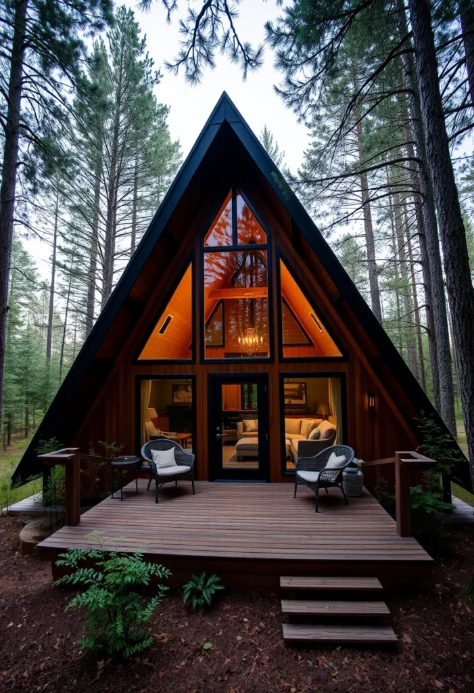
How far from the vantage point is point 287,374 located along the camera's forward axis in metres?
6.01

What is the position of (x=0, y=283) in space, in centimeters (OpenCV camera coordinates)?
(-392, -104, 536)

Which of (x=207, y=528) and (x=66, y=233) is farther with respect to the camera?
(x=66, y=233)

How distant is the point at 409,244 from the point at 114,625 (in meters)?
12.7

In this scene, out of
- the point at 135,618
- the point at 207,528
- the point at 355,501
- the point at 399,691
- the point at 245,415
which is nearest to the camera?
the point at 399,691

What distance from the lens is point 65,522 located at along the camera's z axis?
15.5ft

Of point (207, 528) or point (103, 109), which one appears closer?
point (207, 528)

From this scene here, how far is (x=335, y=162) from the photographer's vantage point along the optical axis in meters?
10.0

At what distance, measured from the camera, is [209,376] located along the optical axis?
6180 mm

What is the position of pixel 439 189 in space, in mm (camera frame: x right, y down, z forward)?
(2253, -1746, 3598)

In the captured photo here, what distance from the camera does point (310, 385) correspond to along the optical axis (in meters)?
6.05

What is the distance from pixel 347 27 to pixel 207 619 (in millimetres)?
6727

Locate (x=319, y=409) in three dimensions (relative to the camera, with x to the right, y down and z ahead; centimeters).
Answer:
(153, 116, 600)

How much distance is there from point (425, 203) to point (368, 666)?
684cm

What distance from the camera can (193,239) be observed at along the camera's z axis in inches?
251

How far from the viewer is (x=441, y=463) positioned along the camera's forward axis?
495cm

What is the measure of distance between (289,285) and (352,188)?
7224 mm

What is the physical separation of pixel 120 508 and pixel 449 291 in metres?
5.28

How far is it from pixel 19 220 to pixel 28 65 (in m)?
2.34

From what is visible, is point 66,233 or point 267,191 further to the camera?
point 66,233

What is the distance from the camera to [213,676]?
2.55m

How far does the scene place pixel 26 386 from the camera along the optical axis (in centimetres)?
1299

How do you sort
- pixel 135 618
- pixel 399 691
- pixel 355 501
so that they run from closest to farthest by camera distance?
pixel 399 691
pixel 135 618
pixel 355 501
